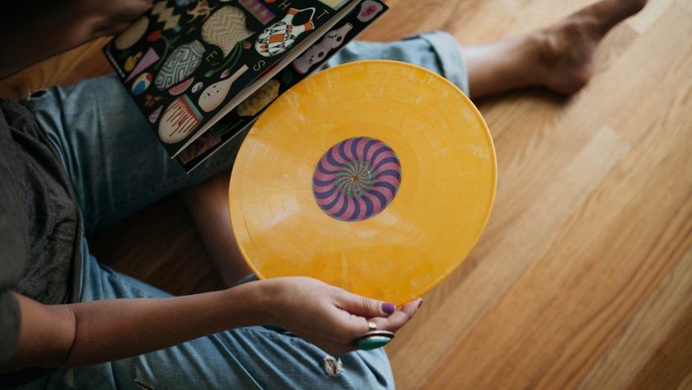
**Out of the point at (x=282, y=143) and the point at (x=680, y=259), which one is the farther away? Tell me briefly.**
It's the point at (x=680, y=259).

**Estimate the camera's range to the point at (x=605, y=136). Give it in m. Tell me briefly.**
It's about 1.061m away.

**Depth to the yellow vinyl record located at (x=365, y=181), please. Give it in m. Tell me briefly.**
It's about 0.782m away.

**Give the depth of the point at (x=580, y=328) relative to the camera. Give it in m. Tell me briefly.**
Estimated at 0.984m.

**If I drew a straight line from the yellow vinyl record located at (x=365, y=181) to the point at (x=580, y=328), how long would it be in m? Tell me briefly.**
The distance is about 0.426m.

